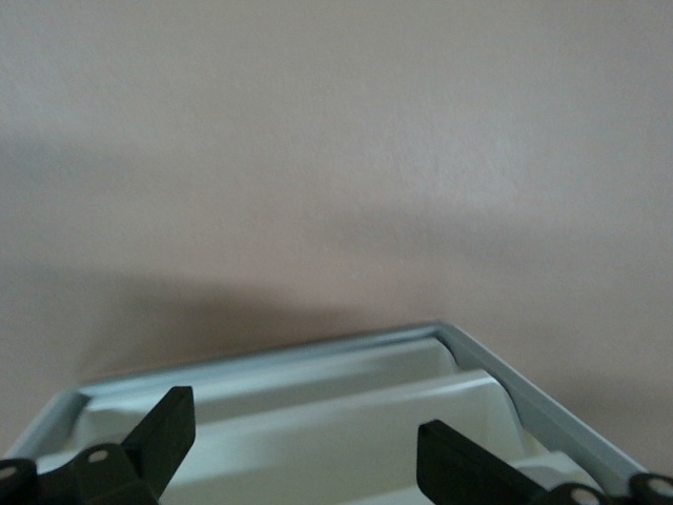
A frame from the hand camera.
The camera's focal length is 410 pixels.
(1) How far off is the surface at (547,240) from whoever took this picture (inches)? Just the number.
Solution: 13.0
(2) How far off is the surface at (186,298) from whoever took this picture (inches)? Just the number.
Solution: 11.0
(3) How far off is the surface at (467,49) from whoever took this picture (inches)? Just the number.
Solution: 11.1
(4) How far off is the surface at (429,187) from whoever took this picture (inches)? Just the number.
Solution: 11.7
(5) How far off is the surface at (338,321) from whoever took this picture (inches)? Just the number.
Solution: 12.1
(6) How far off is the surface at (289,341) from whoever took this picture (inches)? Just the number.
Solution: 11.9
